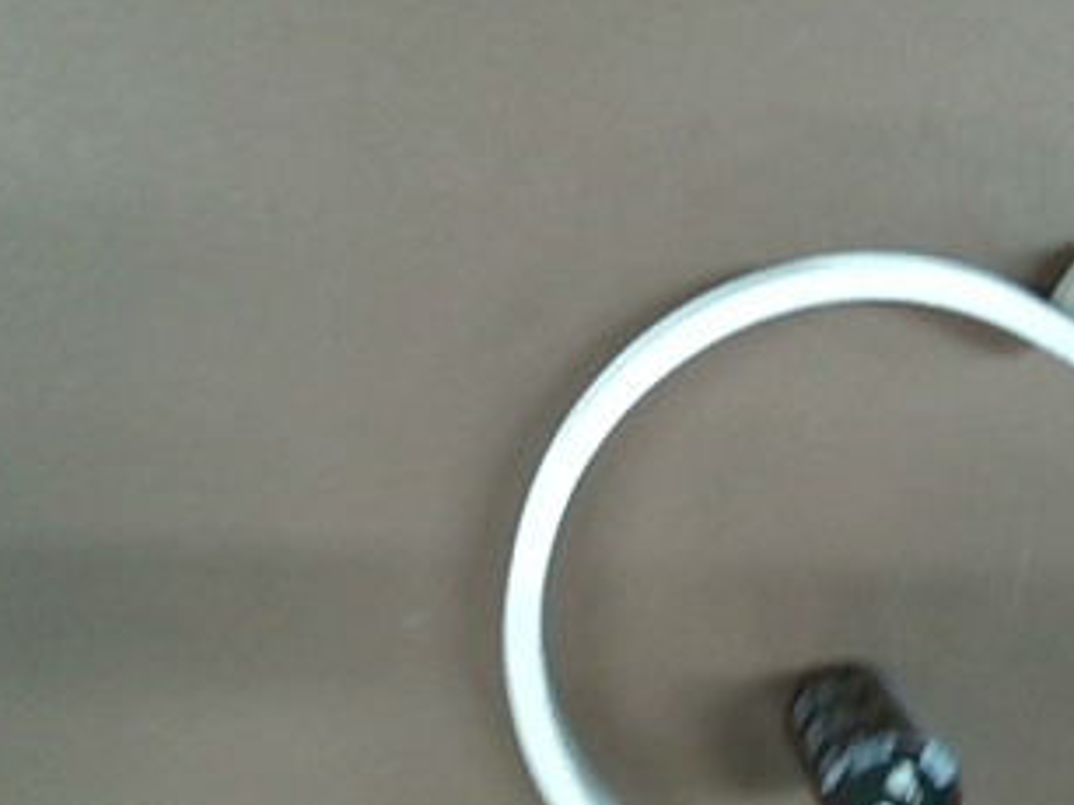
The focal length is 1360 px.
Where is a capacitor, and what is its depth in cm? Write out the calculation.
Location: (886, 782)
Opposite edges: (812, 783), (933, 737)
Size in pixels = √((933 - 812)² + (783 - 737)²) = 129 px
Real size ≈ 2.7 cm
Distance from the camera = focal length × real size / size in pixels = 1360 × 2.7 / 129 = 28.5 cm
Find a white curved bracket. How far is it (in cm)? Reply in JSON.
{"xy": [1072, 327], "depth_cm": 28.8}
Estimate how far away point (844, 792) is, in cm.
27.8
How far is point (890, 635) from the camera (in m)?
0.32
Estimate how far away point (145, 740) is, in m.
0.32
